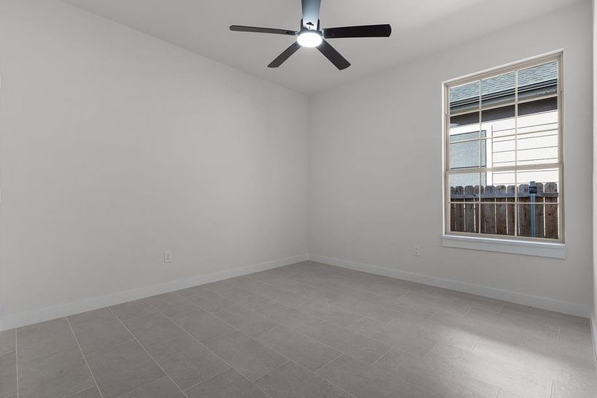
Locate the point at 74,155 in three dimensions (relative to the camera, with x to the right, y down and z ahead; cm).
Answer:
(-214, -41, 289)

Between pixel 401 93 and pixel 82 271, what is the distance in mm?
4268

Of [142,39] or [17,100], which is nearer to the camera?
[17,100]

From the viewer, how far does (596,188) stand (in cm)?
222

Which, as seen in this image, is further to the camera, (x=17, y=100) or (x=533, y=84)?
(x=533, y=84)

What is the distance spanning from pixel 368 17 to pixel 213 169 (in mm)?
2534

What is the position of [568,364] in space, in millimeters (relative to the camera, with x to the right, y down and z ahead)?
(1790, 1094, 2002)

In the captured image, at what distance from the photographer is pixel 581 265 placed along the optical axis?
280 centimetres

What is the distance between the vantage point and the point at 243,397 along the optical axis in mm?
1683

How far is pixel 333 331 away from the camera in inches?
98.6

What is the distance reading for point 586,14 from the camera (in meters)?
2.76

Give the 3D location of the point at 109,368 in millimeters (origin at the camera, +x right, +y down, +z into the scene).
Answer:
(-1227, 1096, 1966)

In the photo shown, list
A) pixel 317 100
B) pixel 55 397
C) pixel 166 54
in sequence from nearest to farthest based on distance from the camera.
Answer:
1. pixel 55 397
2. pixel 166 54
3. pixel 317 100

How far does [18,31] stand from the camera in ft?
8.55

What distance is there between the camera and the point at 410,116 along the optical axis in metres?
4.01

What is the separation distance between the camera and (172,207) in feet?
11.9

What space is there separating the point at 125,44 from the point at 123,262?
2337 mm

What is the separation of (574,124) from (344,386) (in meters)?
3.13

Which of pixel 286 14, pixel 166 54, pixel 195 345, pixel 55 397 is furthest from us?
pixel 166 54

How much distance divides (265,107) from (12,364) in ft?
12.9

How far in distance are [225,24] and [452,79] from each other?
2.70m

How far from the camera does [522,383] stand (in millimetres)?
1805
